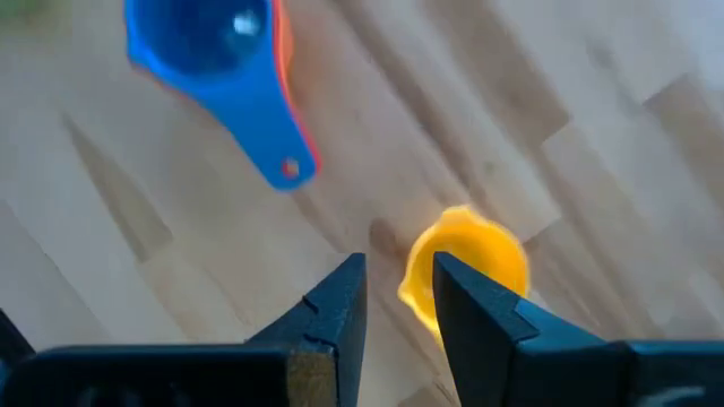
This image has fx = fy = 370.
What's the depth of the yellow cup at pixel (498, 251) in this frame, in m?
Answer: Close to 0.23 m.
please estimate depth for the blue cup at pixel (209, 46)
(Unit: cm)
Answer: It's 20 cm away.
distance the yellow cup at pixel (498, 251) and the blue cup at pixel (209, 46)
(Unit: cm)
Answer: ~21 cm
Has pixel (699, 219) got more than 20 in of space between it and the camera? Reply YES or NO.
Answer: NO
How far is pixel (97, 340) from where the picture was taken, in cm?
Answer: 26 cm, roughly.
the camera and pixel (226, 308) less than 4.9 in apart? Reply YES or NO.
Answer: NO
